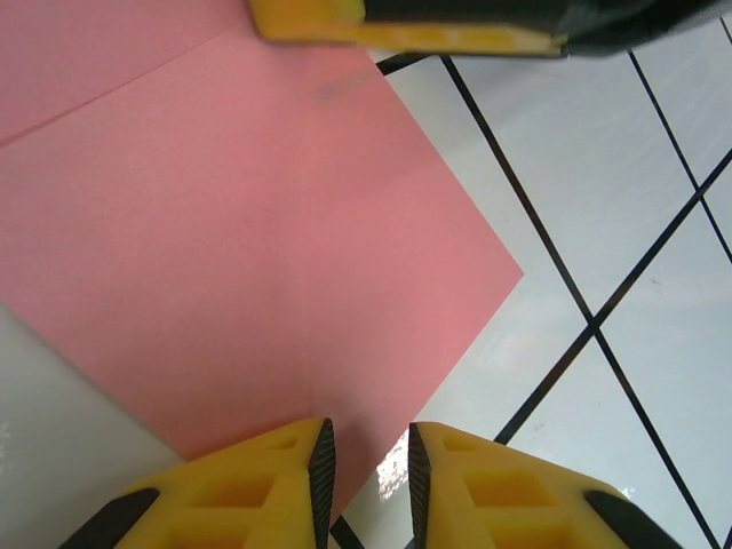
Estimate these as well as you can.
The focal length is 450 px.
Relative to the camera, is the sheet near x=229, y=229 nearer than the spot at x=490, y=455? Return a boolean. False
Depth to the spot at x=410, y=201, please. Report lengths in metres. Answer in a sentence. The spot at x=410, y=201 appears at a camera distance of 0.118 m.
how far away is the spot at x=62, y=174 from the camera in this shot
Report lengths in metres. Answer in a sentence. The camera is separated from the spot at x=62, y=174 by 0.082 m.
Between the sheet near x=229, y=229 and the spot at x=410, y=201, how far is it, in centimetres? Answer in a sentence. The 3D distance between the spot at x=410, y=201 and the sheet near x=229, y=229 comes to 4.8 cm.
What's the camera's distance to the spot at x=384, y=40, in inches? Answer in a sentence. The spot at x=384, y=40 lies at roughly 3.8 in from the camera.
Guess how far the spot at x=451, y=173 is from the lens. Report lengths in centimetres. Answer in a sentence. From where the picture was taken, the spot at x=451, y=173 is about 12.7 cm away.
